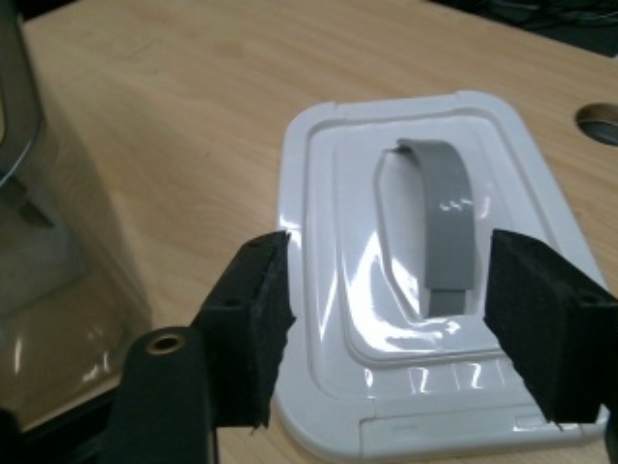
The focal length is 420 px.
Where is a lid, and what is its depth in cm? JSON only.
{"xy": [400, 387], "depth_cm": 19.0}
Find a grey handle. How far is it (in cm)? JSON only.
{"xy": [449, 196], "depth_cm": 21.5}
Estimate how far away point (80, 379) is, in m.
0.194
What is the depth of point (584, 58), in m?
0.354
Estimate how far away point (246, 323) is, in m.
0.069
